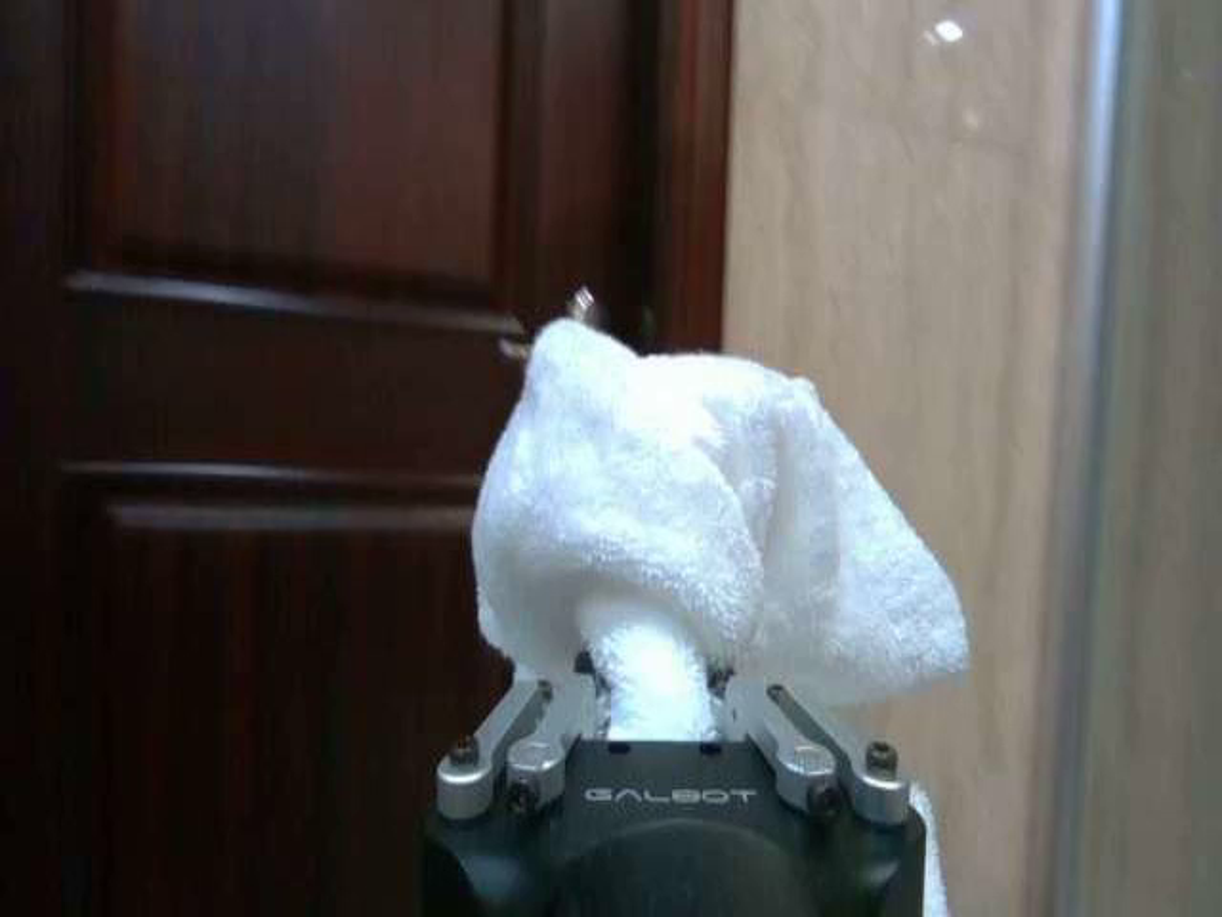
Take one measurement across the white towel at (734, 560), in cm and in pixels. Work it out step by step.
True size ≈ 17.6 cm
Endpoints: (480, 502), (959, 611)
Size in the image = √((959 - 480)² + (611 - 502)²) = 491 px
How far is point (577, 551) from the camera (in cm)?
19.2
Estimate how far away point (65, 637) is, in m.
0.630
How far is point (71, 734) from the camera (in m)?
0.637
